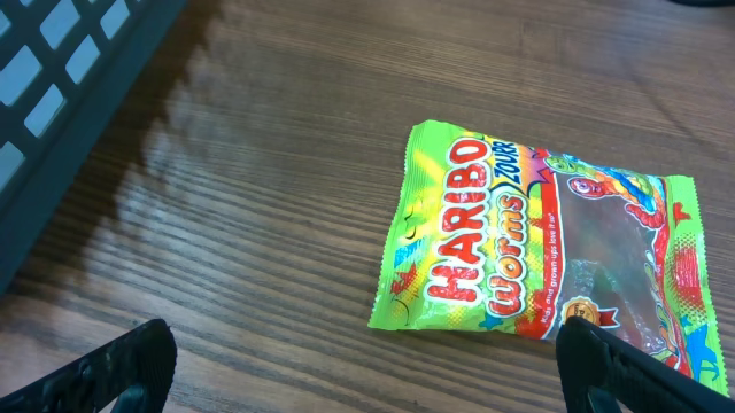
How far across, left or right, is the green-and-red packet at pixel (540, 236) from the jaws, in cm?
Right 8.6 cm
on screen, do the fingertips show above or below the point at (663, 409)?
Above
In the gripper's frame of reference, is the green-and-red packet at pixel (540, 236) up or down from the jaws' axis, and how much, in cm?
Down 2.2 cm
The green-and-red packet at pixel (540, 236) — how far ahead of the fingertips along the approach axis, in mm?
89 mm
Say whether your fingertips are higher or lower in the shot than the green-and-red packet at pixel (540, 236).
Lower
